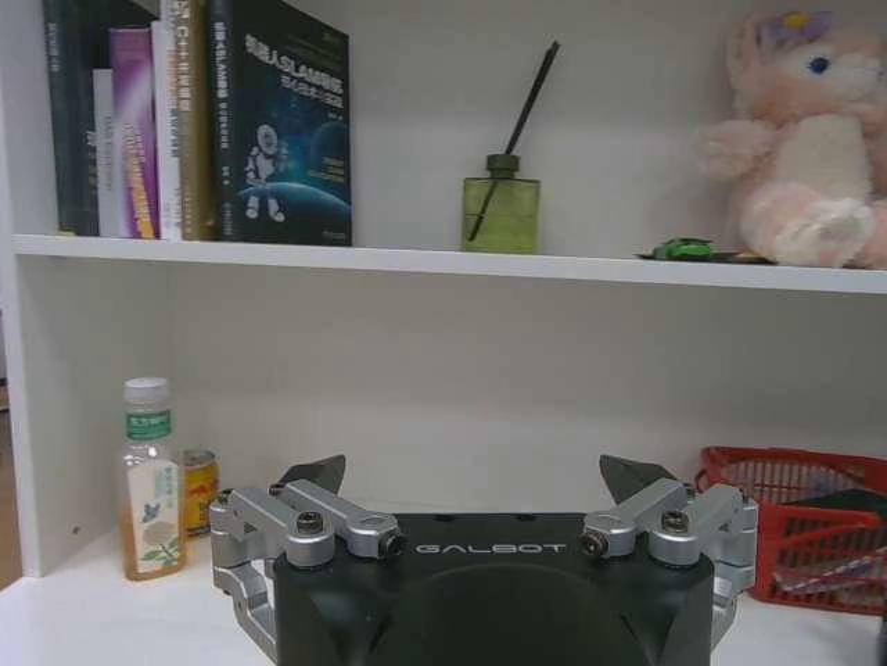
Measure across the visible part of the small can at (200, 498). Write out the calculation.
Actual size ≈ 9.3 cm
Edge pixels: (199, 451), (201, 534)
Apparent size = √((201 − 199)² + (534 − 451)²) = 83 px
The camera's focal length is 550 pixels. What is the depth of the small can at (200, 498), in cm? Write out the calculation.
Depth = focal length × actual size / apparent size = 550 × 9.3 / 83 = 61.6 cm
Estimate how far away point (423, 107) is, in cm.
64.7
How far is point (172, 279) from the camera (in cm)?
71.0
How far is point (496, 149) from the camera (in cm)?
64.8
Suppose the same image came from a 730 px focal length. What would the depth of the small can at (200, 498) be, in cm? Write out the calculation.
Depth = focal length × actual size / apparent size = 730 × 9.3 / 83 = 81.8 cm
